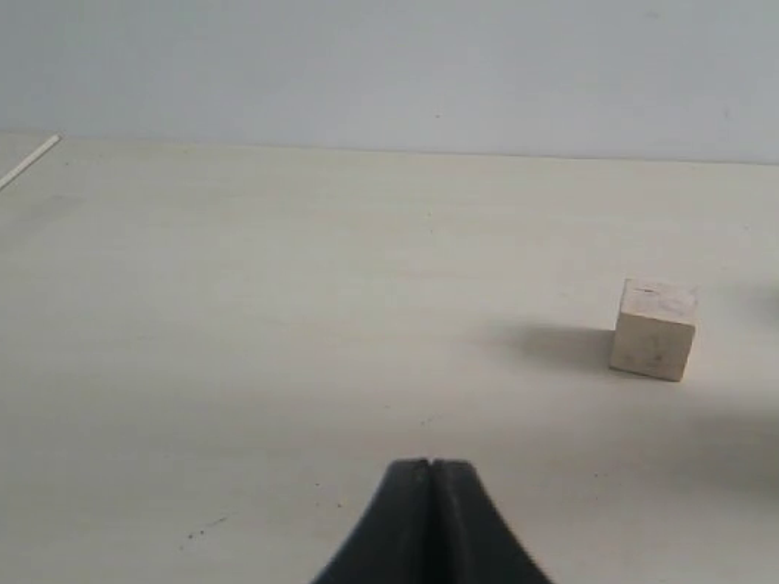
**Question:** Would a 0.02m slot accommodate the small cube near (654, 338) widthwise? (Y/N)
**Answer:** N

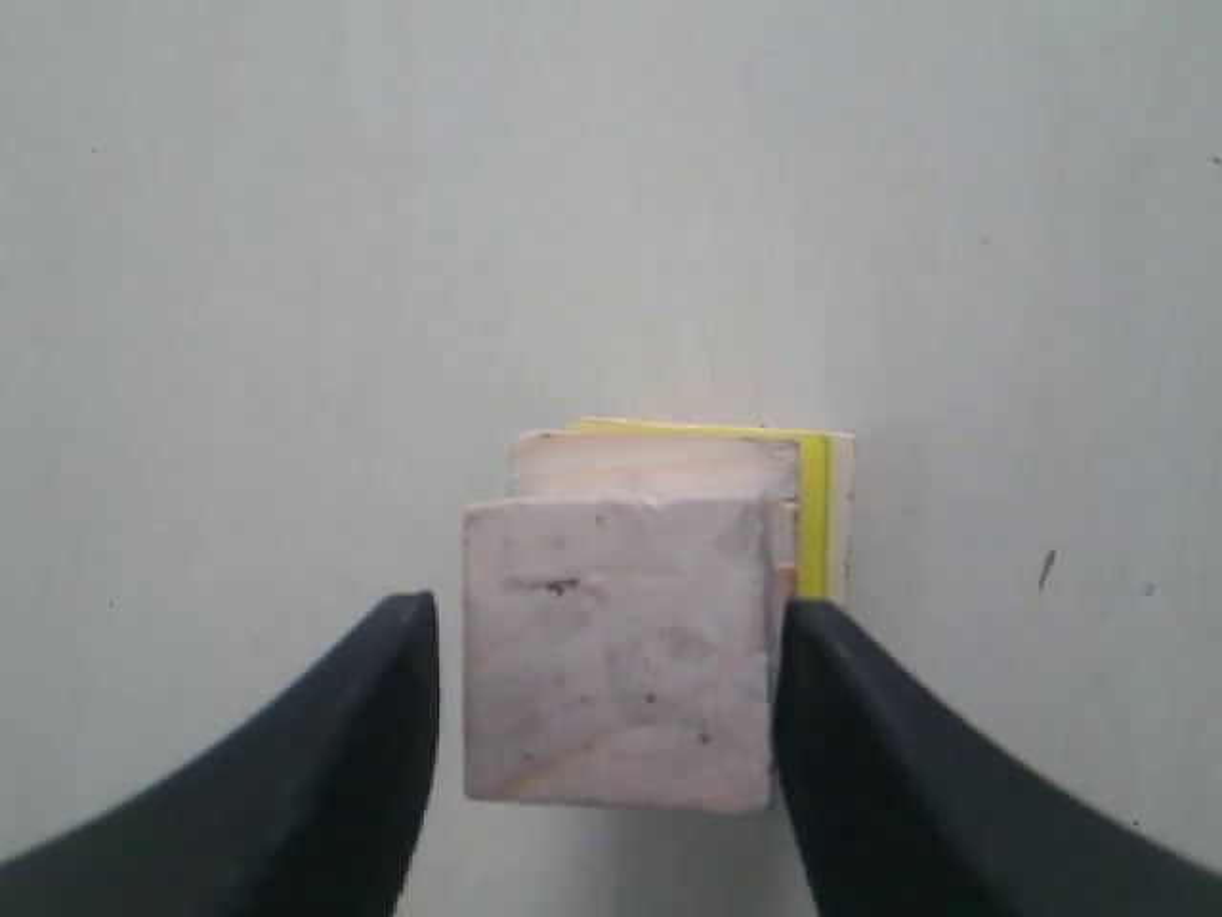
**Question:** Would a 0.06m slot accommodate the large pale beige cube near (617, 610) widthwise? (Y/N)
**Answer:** Y

